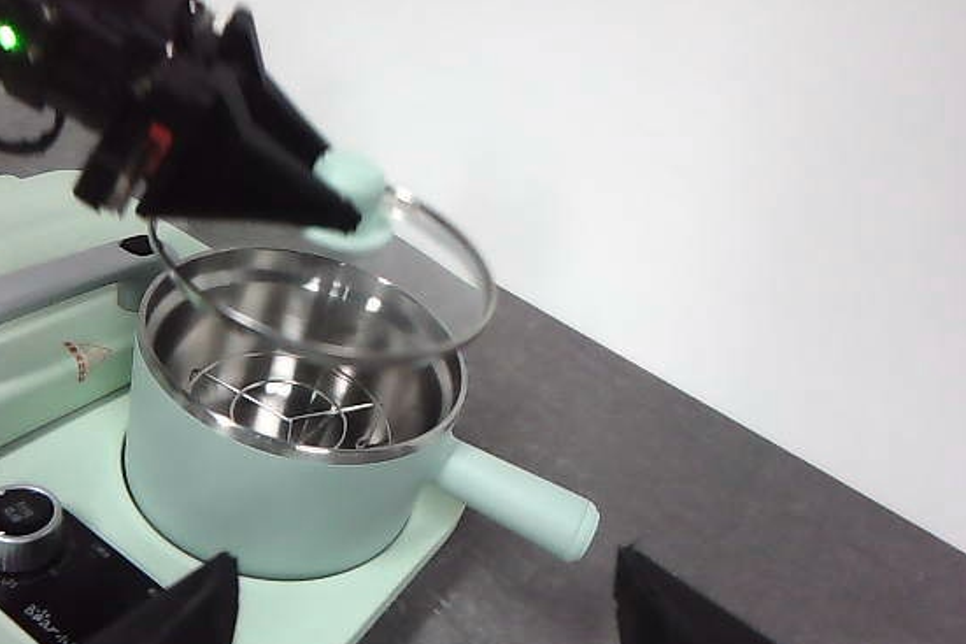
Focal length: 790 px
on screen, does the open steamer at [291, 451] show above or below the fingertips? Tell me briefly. The open steamer at [291, 451] appears above the fingertips in the camera image.
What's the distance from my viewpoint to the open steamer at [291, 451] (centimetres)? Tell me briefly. It's about 31.8 cm away.
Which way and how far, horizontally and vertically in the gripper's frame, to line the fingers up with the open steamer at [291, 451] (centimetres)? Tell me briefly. The gripper should go 5.5 cm left and 6.7 cm down.
